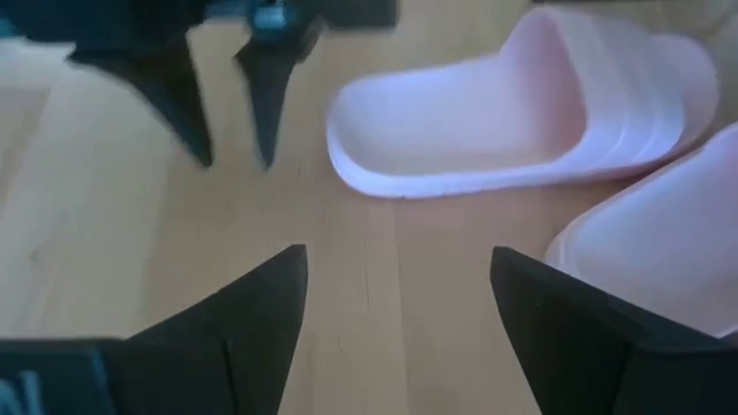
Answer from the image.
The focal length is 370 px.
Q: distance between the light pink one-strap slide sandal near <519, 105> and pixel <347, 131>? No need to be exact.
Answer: 11 cm
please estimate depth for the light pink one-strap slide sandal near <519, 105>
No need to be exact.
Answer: 25 cm
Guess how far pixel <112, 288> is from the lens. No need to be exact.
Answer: 21 cm
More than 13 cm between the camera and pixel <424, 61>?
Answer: yes
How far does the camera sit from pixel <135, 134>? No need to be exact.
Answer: 25 cm
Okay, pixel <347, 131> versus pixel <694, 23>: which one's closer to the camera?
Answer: pixel <347, 131>
